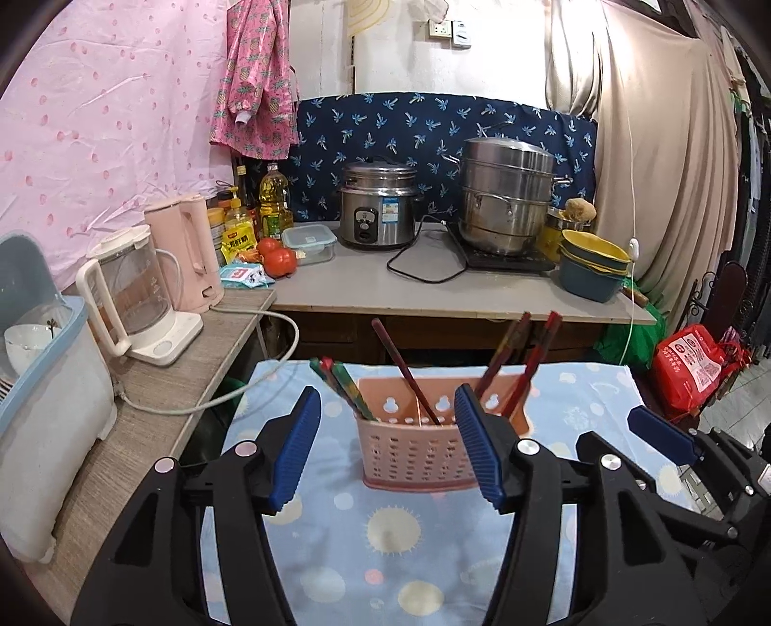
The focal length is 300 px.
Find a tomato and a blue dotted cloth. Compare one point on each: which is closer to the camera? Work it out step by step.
Tomato: pixel (279, 261), depth ~ 71.7 cm
Blue dotted cloth: pixel (360, 555), depth ~ 24.7 cm
Depths: 24.7 < 71.7
Closer to the camera: blue dotted cloth
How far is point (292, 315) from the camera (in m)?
0.764
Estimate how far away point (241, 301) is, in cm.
58.6
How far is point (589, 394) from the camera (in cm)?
43.7
